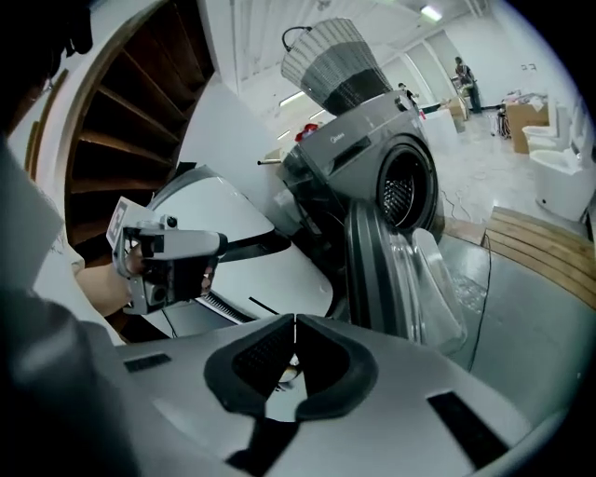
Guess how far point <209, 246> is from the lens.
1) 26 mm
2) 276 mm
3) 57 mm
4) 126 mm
4) 126 mm
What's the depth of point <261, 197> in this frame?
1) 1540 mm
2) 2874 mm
1) 1540 mm
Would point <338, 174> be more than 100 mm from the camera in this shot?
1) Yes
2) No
1) Yes
